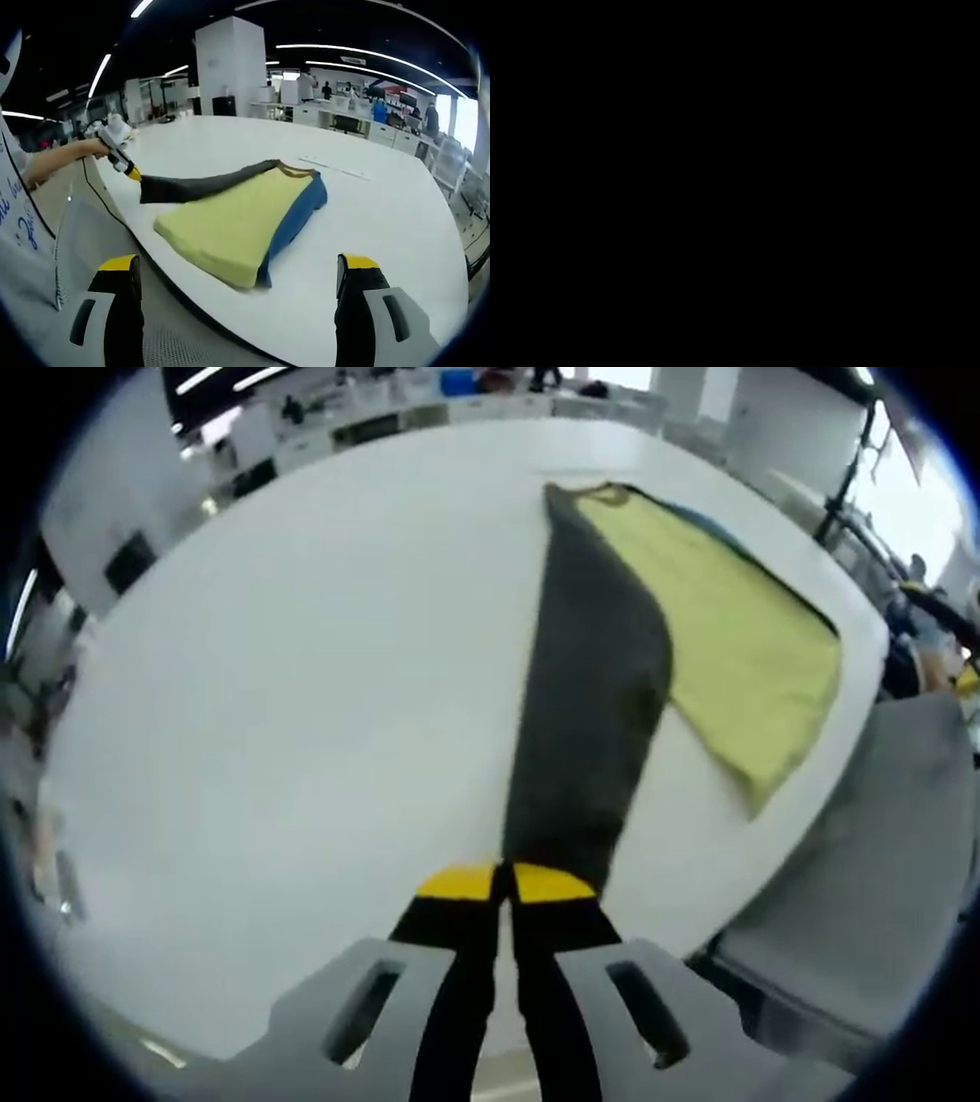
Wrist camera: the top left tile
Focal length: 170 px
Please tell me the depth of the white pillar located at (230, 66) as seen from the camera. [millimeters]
2514 mm
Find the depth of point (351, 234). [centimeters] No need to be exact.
30 cm
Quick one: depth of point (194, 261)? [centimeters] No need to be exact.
27 cm
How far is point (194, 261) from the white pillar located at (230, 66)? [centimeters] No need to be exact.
317 cm
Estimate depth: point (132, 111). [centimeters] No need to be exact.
504 cm
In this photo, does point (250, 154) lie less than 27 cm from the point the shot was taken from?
no
